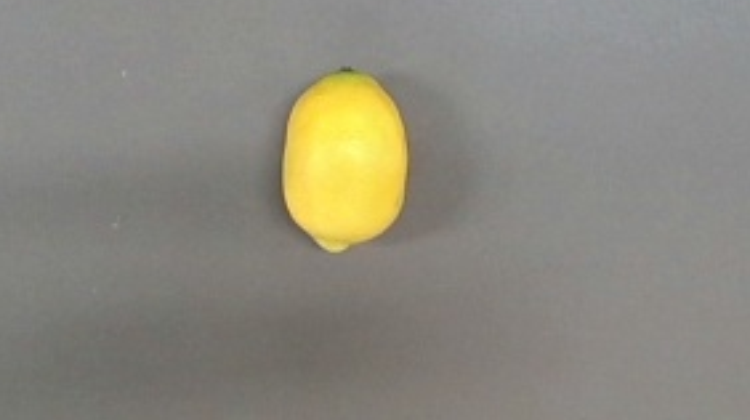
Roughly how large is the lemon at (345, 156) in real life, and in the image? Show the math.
Real size: about 8.8 cm
Opposite edges: (345, 70), (345, 248)
Size in the image = 248 - 70 = 178 px
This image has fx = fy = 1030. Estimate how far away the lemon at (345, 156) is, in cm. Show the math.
Distance = focal length * real size / size in the image = 1030 * 8.8 / 178 = 50.9 cm
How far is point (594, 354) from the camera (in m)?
0.565
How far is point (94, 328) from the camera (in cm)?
56.8
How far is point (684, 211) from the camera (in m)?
0.551
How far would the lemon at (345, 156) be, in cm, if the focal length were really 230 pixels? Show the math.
Distance = focal length * real size / size in the image = 230 * 8.8 / 178 = 11.4 cm
